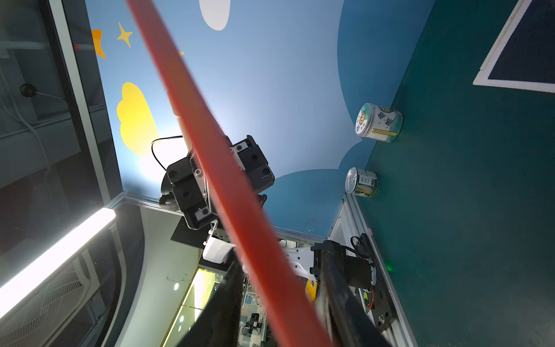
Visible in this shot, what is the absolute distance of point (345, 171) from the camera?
2.279 feet

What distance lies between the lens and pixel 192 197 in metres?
0.19

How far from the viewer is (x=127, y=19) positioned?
60.0 cm

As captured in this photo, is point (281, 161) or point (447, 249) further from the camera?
point (281, 161)

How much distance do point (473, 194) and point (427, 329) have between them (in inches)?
8.26

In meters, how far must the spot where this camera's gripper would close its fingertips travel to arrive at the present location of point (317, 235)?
0.80

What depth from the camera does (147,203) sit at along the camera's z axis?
914 millimetres

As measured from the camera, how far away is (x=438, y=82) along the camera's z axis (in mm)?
385

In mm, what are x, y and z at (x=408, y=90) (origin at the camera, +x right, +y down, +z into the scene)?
(325, -173, 482)

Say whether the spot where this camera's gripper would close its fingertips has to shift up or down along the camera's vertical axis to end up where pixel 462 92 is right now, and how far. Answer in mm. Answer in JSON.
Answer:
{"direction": "up", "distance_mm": 164}

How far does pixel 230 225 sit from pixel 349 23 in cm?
61.5

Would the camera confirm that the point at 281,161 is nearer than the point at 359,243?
No

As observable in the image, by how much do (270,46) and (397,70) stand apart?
1.183 ft

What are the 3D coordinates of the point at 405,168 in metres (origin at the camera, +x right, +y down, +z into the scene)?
(0.286, 0.007, 0.432)

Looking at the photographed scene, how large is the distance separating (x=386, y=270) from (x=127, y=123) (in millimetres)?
965

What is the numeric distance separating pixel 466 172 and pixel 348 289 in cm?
34.3

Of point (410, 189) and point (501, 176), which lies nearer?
point (501, 176)

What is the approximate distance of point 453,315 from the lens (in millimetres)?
273

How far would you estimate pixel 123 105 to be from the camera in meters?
0.73

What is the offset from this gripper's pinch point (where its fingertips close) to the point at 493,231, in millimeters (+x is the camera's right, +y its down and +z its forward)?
(271, 28, 149)

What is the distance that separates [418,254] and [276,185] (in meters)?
0.49

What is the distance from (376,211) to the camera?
51.6 cm

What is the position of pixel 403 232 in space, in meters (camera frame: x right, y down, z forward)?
(0.261, 0.129, 0.401)

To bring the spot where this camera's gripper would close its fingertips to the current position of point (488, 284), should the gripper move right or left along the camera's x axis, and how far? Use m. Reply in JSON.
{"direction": "right", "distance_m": 0.259}

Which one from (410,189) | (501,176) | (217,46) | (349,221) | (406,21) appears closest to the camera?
(501,176)

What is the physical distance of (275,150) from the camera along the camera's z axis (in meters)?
0.70

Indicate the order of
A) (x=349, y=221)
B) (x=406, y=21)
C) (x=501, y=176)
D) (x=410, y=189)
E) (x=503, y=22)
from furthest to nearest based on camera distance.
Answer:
(x=349, y=221) → (x=406, y=21) → (x=410, y=189) → (x=503, y=22) → (x=501, y=176)
